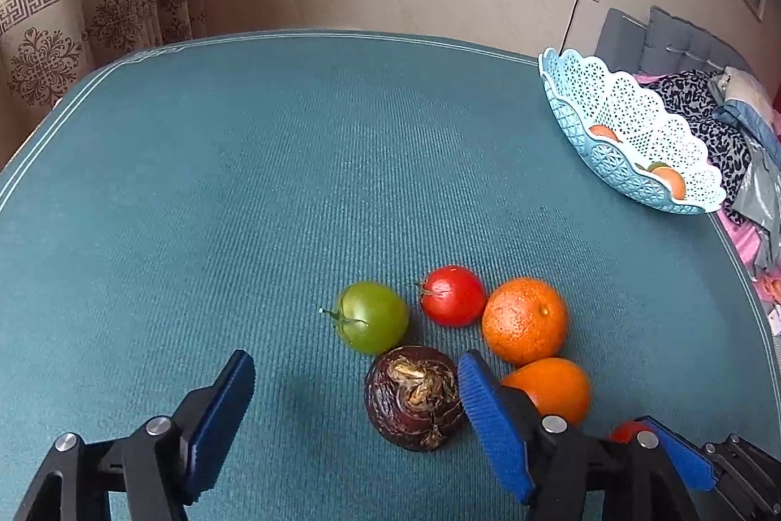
[INFO] distance from camera to the green tomato seen at [371, 315]: 12.7 cm
[INFO] the green tomato seen at [371, 315] width (real): 2.8 cm
[INFO] less depth (the small orange fruit seen at [525, 315] vs the pale blue lattice basket): the small orange fruit
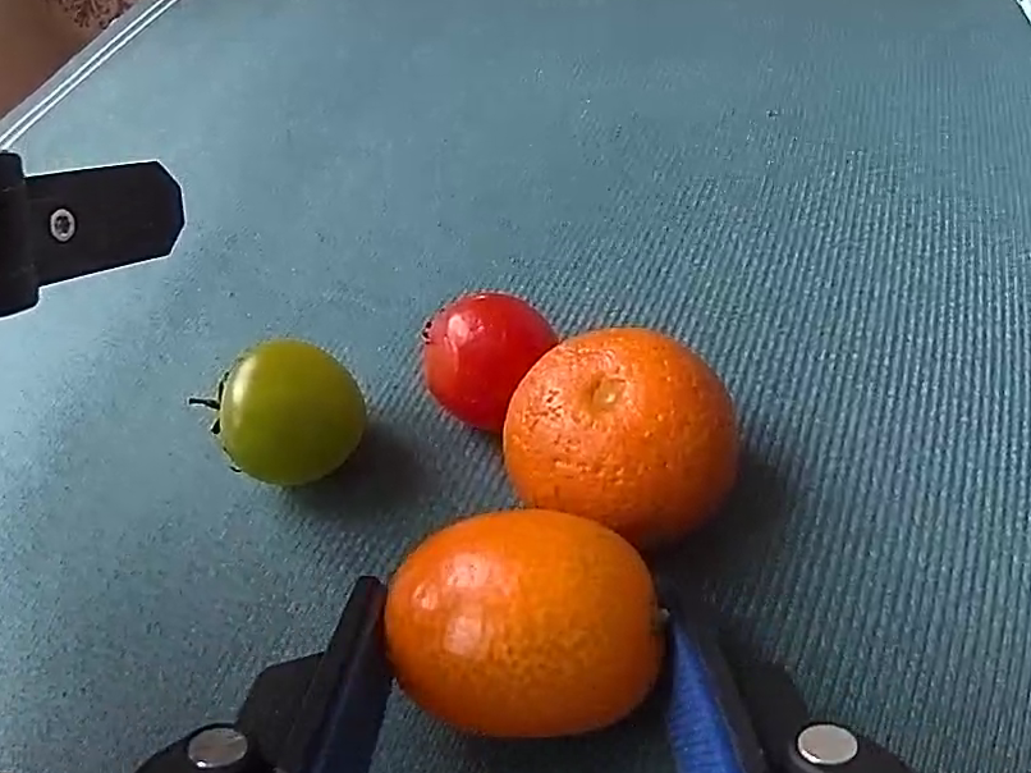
[INFO] distance from camera to the small glossy red tomato seen at [482, 339]: 15.0 cm
[INFO] the larger orange fruit seen at [518, 616] width (real): 3.8 cm
